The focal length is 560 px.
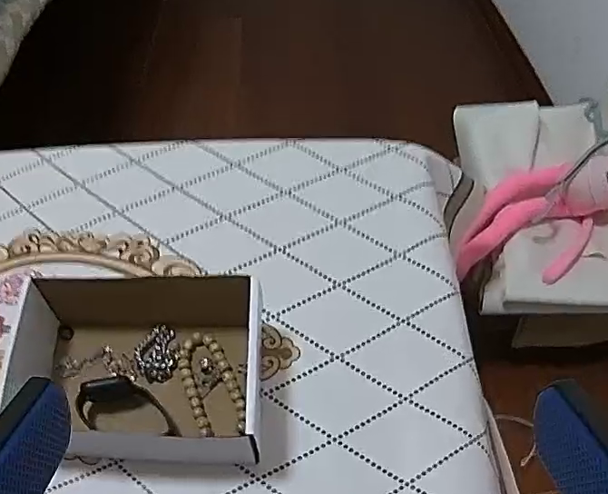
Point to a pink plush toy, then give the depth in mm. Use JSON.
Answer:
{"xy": [585, 188], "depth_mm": 823}

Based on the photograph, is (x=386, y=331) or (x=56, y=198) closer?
(x=386, y=331)

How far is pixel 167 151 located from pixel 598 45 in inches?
34.89

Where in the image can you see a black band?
(113, 405)

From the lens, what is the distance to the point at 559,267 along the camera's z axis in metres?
0.790

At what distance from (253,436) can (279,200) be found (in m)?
0.263

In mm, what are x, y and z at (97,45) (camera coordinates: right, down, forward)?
(-603, -582, 1480)

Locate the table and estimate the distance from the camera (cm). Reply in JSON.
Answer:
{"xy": [351, 332], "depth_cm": 45.6}

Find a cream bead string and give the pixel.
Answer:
(204,381)

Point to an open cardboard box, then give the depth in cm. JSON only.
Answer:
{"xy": [137, 297], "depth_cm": 42.0}

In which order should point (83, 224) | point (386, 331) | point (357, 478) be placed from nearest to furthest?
point (357, 478)
point (386, 331)
point (83, 224)

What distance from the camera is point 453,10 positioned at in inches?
63.82

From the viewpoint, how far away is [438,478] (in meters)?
0.380

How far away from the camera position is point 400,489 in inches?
14.83

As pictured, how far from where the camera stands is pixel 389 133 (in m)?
1.268

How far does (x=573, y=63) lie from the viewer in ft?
3.554

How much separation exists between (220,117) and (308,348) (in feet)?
3.116

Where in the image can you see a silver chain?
[147,356]

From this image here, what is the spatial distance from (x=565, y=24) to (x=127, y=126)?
3.444 ft

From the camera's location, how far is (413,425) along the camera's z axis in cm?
40.7

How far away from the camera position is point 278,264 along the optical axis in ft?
1.627

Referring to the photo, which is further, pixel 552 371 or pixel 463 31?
pixel 463 31

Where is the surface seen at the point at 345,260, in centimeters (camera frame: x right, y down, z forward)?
(3.7, 1.2, 49.9)
